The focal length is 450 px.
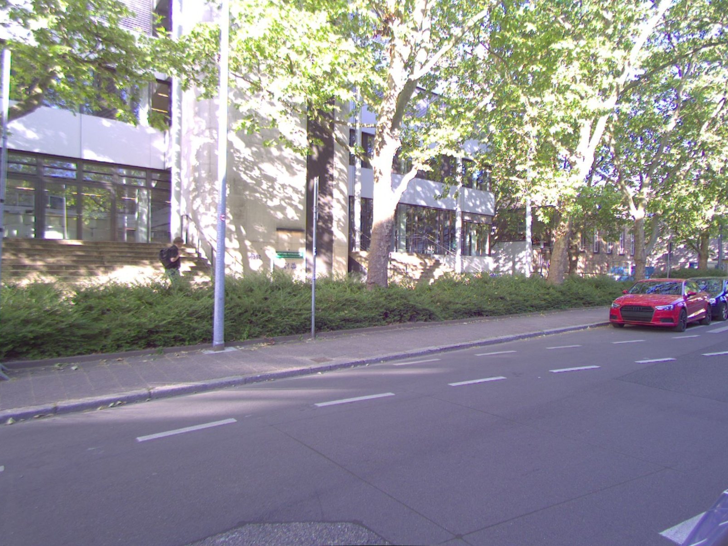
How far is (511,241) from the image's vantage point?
1717 inches

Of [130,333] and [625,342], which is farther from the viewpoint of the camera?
[625,342]

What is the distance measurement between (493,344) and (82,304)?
793cm

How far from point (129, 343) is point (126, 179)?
62.0 ft

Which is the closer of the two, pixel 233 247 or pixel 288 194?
pixel 233 247

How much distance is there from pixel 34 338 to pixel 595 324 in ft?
43.5

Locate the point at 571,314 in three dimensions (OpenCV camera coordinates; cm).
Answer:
(687, 131, 1479)

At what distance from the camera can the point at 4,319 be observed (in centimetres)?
673

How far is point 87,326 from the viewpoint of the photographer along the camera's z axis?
731 centimetres

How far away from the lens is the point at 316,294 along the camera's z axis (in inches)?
417

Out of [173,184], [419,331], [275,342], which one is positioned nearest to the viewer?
[275,342]

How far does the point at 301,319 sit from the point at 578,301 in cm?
1189

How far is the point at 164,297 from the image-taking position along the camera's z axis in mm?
8743

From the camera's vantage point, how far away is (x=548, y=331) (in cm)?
1154

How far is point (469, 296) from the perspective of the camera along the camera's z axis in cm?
1313

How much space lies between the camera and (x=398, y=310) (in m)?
11.1

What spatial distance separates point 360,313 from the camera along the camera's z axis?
10373 millimetres

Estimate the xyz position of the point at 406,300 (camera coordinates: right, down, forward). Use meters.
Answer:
(1.06, 0.66, 11.21)

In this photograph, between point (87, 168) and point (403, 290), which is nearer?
point (403, 290)

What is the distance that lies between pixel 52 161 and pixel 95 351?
18.5 metres

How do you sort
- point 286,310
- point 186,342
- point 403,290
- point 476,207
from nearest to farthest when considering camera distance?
point 186,342
point 286,310
point 403,290
point 476,207

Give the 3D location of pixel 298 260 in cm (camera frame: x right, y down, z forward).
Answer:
(-264, -47, 1842)

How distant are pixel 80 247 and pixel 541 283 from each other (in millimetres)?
15966
